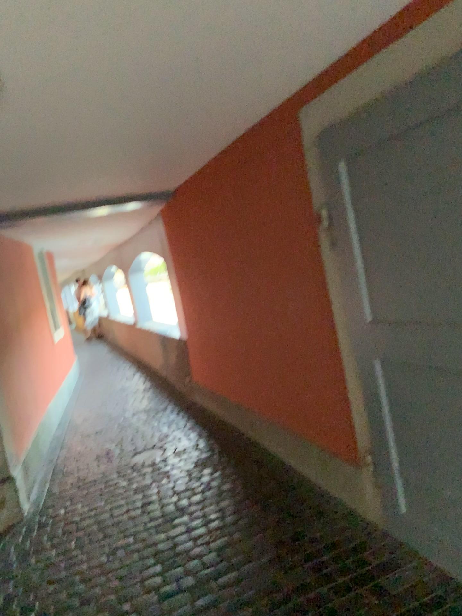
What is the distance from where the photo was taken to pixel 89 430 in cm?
480

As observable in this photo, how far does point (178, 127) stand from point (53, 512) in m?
2.51

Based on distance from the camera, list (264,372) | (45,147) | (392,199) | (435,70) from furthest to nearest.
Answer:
(264,372) → (45,147) → (392,199) → (435,70)

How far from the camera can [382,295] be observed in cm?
206

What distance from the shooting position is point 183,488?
10.7ft

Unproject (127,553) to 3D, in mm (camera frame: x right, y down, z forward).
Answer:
(-533, 1313, 2660)

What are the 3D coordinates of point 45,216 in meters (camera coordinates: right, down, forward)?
(-1.49, -0.69, 4.14)

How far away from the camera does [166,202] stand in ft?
15.3

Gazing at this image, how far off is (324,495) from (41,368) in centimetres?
309

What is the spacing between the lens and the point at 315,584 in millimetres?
2178

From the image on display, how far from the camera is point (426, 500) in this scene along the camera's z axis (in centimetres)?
207

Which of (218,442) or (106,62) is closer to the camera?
(106,62)

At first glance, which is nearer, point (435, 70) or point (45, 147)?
point (435, 70)

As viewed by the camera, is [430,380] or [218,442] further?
[218,442]

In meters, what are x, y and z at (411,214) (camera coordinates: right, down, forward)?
(0.65, -0.31, 1.82)

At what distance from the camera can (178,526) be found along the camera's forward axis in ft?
9.25

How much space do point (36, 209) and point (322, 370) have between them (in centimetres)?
250

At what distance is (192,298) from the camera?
4641mm

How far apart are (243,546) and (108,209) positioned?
9.64ft

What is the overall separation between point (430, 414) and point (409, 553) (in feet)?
2.35

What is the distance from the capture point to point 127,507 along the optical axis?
10.4 ft

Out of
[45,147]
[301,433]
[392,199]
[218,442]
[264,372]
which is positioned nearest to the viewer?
[392,199]

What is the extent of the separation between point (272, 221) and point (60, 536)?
7.18 ft
